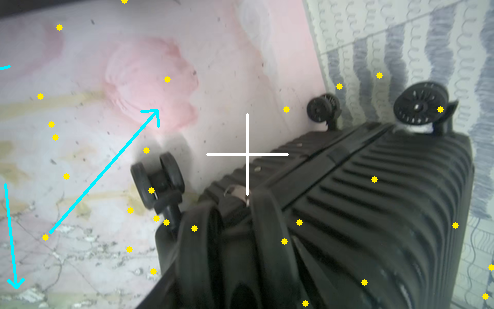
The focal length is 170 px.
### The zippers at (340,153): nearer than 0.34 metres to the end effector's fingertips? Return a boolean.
true

